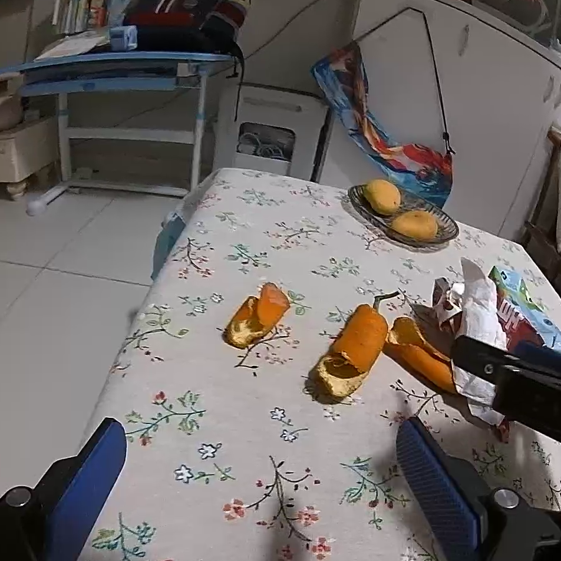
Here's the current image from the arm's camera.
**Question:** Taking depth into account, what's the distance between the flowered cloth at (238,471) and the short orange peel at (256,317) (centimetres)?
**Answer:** 10.0 centimetres

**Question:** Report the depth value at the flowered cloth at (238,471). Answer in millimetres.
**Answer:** 169 millimetres

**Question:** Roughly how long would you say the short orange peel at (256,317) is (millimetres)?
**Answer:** 51 millimetres

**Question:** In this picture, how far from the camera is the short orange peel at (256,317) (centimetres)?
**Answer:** 23.3 centimetres

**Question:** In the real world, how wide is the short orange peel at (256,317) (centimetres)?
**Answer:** 2.6 centimetres

